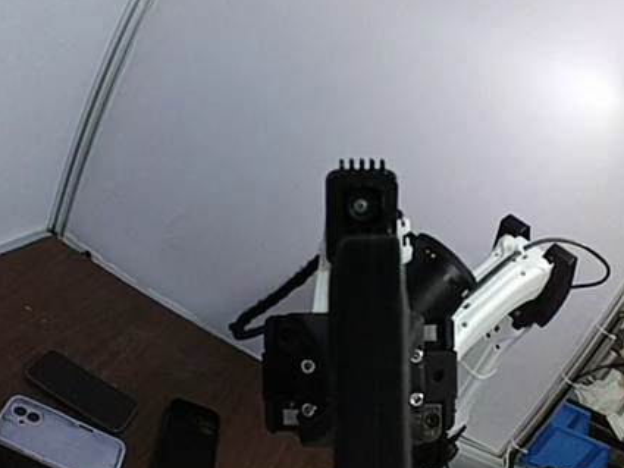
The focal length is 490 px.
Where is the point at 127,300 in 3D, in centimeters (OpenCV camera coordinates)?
(-32.4, 11.3, 81.9)

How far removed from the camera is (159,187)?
88.5 cm

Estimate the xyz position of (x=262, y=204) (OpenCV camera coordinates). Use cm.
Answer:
(-8.6, -5.1, 85.4)

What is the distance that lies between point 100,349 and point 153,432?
164 mm

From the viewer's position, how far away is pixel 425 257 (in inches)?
13.18

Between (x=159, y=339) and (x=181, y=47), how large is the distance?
0.503 m

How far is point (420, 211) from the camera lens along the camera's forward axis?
2.642 ft

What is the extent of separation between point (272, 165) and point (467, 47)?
0.380 meters

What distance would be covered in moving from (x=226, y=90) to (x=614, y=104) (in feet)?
2.180

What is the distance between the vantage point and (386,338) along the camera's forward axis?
0.075 metres

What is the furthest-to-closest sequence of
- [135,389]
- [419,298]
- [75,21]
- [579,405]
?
[579,405], [75,21], [135,389], [419,298]

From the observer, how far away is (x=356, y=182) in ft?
0.782

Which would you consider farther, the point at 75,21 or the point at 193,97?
the point at 193,97

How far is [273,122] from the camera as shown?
0.821 m

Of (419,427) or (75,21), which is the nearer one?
(419,427)

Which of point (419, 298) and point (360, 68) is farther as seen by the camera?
point (360, 68)

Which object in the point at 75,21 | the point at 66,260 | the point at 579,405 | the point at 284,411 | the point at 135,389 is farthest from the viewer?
the point at 579,405

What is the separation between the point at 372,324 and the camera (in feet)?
0.250

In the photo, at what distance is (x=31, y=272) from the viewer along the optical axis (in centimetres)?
74.4

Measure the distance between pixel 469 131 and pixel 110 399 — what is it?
0.667 m

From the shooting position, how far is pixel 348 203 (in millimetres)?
241

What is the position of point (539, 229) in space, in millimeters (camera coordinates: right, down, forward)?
(382, -8, 771)

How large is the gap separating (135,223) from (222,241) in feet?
0.597
